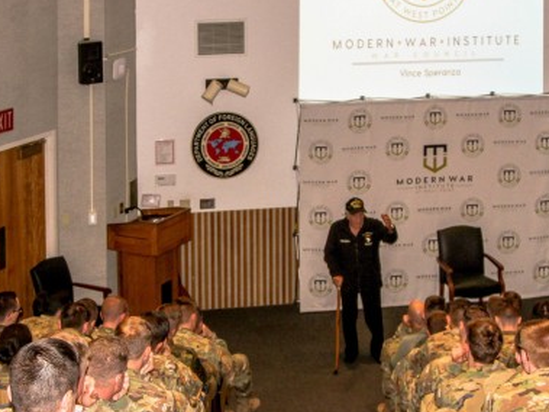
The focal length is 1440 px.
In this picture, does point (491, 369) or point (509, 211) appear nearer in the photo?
point (491, 369)

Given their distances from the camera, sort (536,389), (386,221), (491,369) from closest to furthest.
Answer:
1. (536,389)
2. (491,369)
3. (386,221)

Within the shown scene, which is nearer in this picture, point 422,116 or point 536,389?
point 536,389

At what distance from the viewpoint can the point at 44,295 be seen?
35.1 ft

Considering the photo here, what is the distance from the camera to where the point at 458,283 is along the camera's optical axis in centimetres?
1267

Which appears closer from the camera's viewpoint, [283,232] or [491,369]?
[491,369]

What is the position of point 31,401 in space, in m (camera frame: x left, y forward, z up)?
(0.76, 4.57, -0.61)

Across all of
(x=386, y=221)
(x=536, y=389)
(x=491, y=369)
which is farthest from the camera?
(x=386, y=221)

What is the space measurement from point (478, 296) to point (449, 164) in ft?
4.78

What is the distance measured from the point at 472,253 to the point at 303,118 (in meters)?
1.97

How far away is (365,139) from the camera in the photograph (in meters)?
13.2

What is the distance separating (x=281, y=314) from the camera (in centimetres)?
1344

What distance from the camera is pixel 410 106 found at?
13300mm

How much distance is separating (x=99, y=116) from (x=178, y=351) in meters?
3.78

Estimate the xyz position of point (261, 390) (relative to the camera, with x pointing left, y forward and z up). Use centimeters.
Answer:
(10, 1120, -143)

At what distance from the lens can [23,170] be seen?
11801 millimetres

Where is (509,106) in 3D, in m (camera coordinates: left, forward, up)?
(-2.20, 13.46, 0.93)

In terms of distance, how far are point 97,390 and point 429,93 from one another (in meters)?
7.85

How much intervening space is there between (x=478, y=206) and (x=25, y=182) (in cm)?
429

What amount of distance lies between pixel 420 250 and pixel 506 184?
40.4 inches

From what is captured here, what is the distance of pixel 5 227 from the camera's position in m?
11.5

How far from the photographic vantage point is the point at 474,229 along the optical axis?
13145mm

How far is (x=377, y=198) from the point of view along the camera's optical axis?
43.7 ft
